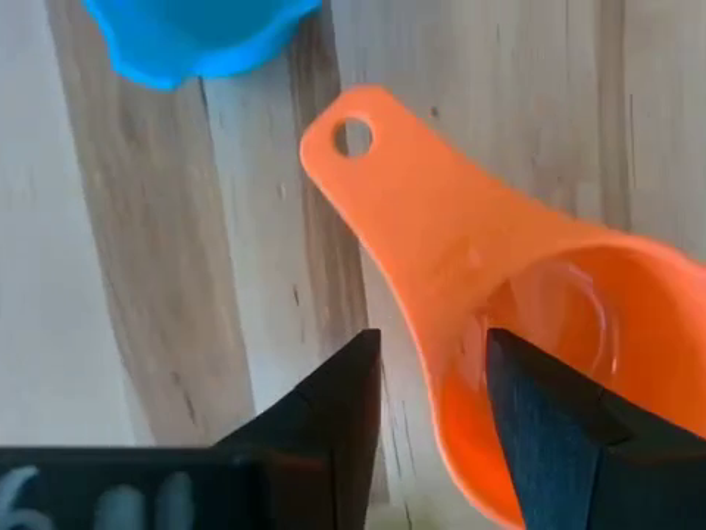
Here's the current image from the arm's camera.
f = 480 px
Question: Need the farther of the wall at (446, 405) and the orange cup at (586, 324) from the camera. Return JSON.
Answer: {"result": "orange cup"}

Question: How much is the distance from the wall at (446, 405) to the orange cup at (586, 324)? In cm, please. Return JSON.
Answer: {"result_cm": 6.4}

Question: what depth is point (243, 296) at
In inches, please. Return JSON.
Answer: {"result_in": 6.7}

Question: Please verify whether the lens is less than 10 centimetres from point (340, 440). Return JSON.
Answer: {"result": true}

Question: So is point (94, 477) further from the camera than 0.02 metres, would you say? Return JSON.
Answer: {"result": true}

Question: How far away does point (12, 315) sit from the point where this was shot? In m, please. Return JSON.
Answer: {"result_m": 0.171}

